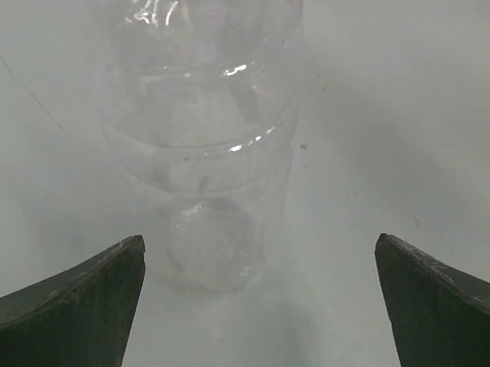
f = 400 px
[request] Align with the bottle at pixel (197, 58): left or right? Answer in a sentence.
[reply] To bring the tool in line with the bottle at pixel (197, 58), nudge it left.
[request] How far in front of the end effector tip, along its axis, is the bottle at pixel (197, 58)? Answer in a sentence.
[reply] Moving straight along its axis, the tool tip reaches the level of the bottle at pixel (197, 58) after 7.9 inches.
